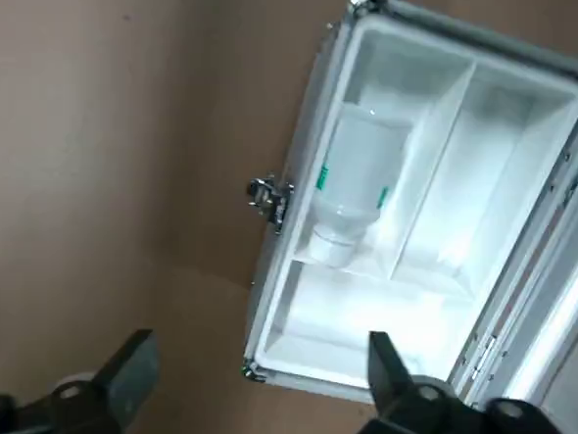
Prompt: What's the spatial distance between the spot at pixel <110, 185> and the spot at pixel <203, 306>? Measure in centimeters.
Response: 15cm

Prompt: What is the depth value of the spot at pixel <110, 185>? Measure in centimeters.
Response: 34cm

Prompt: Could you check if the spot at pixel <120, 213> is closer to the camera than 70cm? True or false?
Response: true

